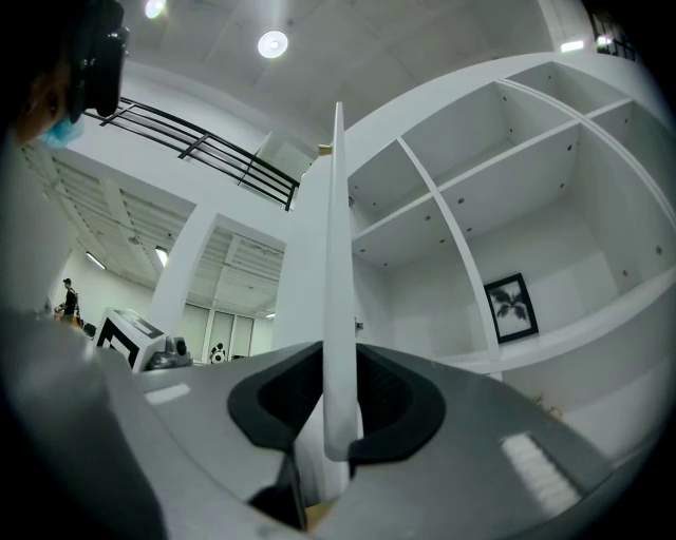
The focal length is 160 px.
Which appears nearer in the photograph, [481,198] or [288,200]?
[481,198]

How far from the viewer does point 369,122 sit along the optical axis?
1.222 metres

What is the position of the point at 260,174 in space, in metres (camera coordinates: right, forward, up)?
(-1.159, 1.999, 1.357)

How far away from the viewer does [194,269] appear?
1.111m

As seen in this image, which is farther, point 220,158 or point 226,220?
point 220,158

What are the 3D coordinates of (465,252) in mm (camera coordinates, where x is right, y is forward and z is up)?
(196, 210, 22)

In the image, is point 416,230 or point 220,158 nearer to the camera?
point 416,230

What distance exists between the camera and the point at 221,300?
396.1cm

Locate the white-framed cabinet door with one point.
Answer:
(336, 254)

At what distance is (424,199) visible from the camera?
0.296 m

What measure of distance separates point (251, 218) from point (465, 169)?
1.725 m

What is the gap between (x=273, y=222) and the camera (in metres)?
1.658

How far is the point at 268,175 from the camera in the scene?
2066mm

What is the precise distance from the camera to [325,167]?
1645mm

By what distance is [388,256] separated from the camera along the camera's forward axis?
49.1cm

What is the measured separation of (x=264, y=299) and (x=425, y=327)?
4261 millimetres

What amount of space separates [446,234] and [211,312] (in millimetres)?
6927

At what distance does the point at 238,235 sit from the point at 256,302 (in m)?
3.087
